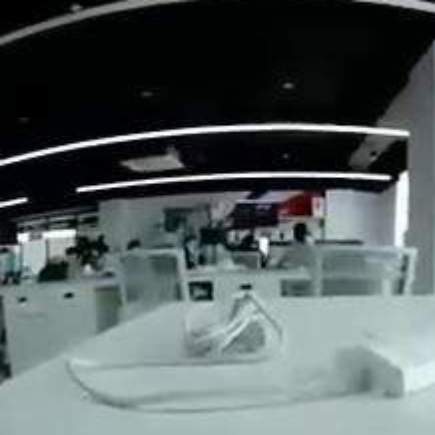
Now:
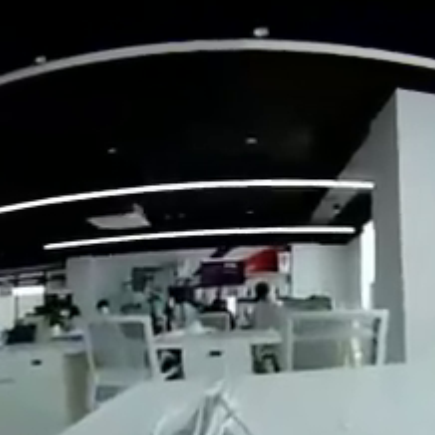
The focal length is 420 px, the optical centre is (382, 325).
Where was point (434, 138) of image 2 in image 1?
out of view
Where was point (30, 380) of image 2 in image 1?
[62, 313]
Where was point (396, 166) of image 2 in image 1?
[433, 116]
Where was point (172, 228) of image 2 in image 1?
[207, 170]
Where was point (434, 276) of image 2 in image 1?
out of view
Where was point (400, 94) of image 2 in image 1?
out of view
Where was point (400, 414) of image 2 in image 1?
[417, 322]
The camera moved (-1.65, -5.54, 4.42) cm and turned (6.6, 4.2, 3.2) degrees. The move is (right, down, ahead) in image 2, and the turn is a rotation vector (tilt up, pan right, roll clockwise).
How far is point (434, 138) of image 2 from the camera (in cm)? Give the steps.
In image 1: out of view, so can't triangulate
Depth: about 265.0 cm
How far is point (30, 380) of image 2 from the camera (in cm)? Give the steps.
In image 1: (62, 313)
Lens distortion: too large to triangulate
Depth: about 183.0 cm
